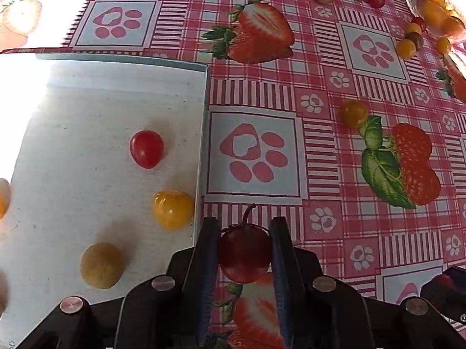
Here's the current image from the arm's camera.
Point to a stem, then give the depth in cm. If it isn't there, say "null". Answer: (247, 214), 19.2 centimeters
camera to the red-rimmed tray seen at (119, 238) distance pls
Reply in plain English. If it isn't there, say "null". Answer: null
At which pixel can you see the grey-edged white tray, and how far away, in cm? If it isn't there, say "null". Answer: (201, 127), 20.9 centimeters
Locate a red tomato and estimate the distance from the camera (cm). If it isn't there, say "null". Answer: (147, 148), 18.1 centimeters
